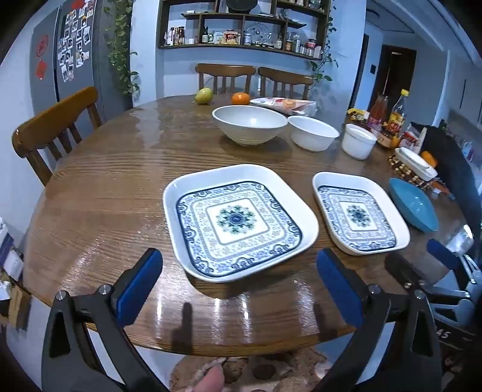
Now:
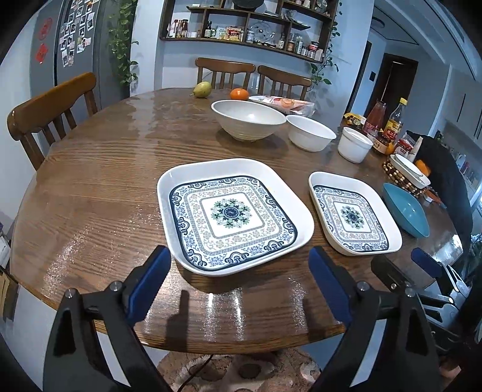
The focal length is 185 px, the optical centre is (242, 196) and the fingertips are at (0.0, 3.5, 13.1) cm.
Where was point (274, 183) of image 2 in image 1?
[278, 187]
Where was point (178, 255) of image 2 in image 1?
[185, 263]
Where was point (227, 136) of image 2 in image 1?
[231, 142]
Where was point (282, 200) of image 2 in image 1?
[286, 203]
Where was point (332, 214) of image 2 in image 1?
[338, 214]
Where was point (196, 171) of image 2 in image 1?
[200, 179]
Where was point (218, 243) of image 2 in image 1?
[225, 250]
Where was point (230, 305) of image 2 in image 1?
[237, 309]
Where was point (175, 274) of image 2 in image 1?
[184, 281]
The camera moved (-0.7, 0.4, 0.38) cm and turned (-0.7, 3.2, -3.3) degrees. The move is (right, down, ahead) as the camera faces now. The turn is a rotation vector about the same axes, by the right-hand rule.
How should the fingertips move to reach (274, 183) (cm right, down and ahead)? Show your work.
Match in image 1: (278, 187)
Lens distortion: small
With the camera's turn undone = (278, 187) rotated by (0.7, -3.2, 3.3) degrees = (268, 187)
Disparity in x = 268 - 274 = -6 px, too small to triangulate
Depth by eye ≈ 23.0 cm
Right of the camera = (x - centre x) * depth / focal length = (274 - 242) * 23.0 / 185 = 4.0 cm
Down from the camera = (y - centre y) * depth / focal length = (183 - 196) * 23.0 / 185 = -1.6 cm
Offset = (right, down, depth) - fingertips = (4.0, -1.6, 23.0) - (0.0, 3.5, 13.1) = (4.0, -5.1, 9.9) cm
Would closing now pinch that exact spot? no
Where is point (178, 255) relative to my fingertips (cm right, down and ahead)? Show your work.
Match in image 1: (185, 263)
Lens distortion: small
With the camera's turn undone = (185, 263) rotated by (0.7, -3.2, 3.3) degrees = (170, 258)
Disparity in x = 170 - 178 = -8 px, too small to triangulate
Depth by eye ≈ 13.6 cm
Right of the camera ≈ -5.1 cm
Down from the camera ≈ 4.7 cm
Offset = (right, down, depth) - fingertips = (-5.1, 4.7, 13.6) - (0.0, 3.5, 13.1) = (-5.1, 1.2, 0.5) cm
Would closing now pinch that exact spot? no
